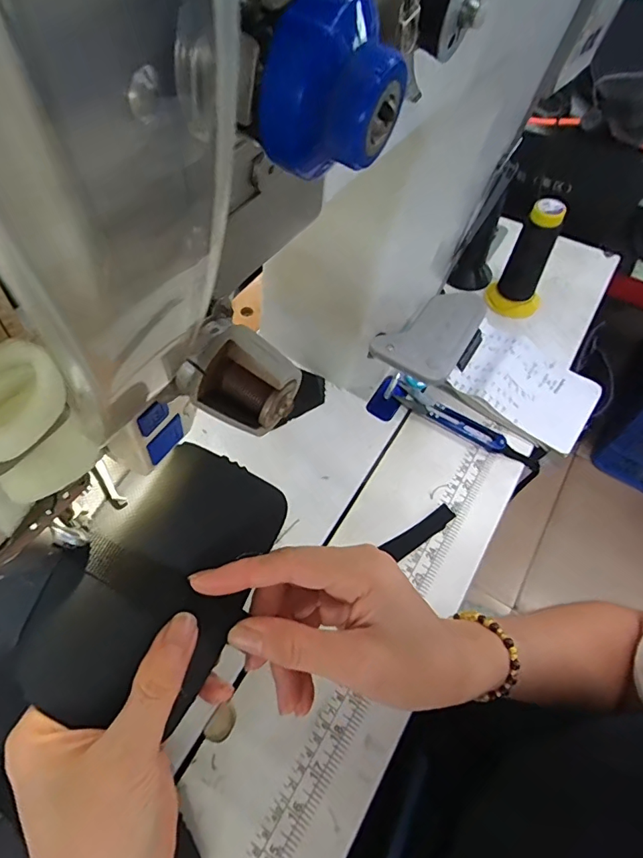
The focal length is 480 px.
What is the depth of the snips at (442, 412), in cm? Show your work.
Endpoints: (396, 384), (503, 452)
Actual size ≈ 12.8 cm
Size in the image = √((503 - 396)² + (452 - 384)²) = 127 px
Distance from the camera = focal length · actual size / size in the image = 480 · 12.8 / 127 = 48.4 cm
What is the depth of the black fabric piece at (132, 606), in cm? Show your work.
Endpoints: (227, 458), (70, 727)
Actual size ≈ 13.7 cm
Size in the image = √((227 - 70)² + (727 - 458)²) = 311 px
Distance from the camera = focal length · actual size / size in the image = 480 · 13.7 / 311 = 21.1 cm
